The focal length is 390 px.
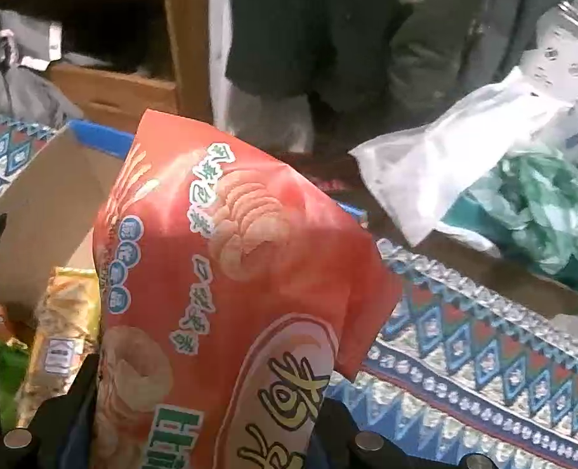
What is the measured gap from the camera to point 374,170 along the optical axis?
0.47 metres

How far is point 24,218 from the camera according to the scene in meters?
0.24

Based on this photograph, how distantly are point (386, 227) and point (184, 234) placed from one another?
1.672 ft

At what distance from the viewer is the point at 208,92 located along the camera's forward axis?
73.9cm

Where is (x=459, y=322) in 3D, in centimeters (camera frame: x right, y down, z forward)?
(15.0, 7.0, 30.9)

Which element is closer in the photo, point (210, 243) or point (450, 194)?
point (210, 243)

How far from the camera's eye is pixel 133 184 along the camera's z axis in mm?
89

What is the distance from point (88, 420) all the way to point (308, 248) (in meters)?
0.07

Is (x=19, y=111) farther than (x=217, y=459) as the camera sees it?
Yes

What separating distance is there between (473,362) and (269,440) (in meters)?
0.28

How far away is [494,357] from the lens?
0.993ft

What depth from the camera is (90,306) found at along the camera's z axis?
21.0cm

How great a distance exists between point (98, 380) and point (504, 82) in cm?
46.6

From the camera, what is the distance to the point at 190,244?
0.09 metres

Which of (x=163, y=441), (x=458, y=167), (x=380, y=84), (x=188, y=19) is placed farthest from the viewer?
(x=188, y=19)

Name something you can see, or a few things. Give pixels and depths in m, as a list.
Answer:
- red bag (221, 358): 0.085 m

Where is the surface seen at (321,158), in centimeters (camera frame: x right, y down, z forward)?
(6.8, -14.9, 76.6)

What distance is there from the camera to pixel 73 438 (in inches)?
2.64
